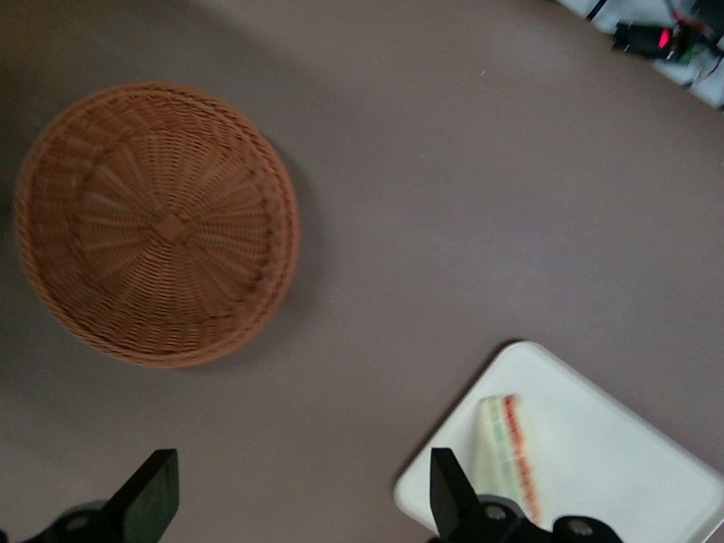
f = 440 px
Point (115, 269) has a depth from the camera of 494 mm.
From the viewpoint of this photo, point (541, 494) is 552 mm away.
The depth at point (201, 140) is 480 mm.
Point (587, 77) appears at a camera distance of 488 mm.
Measured from the camera, point (82, 441) is 536 mm away.
The photo places point (502, 455) at a depth of 541 mm.
In this image, the depth of point (218, 149) is roughly 481 mm.
